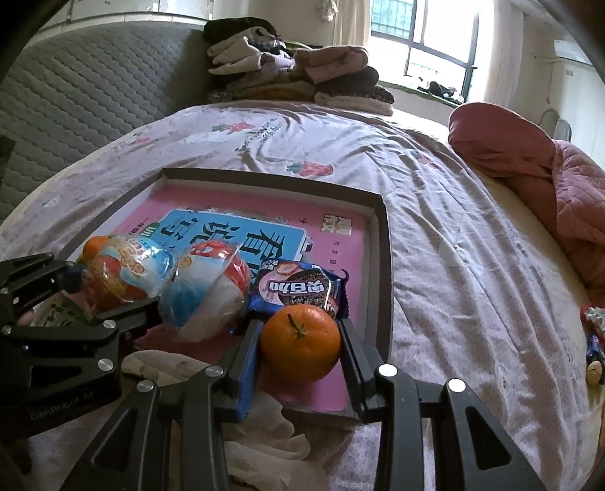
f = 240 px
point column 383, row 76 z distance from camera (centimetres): 222.9
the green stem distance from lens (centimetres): 9.3
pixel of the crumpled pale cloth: column 266, row 427
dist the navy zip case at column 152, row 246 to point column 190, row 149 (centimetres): Not in frame
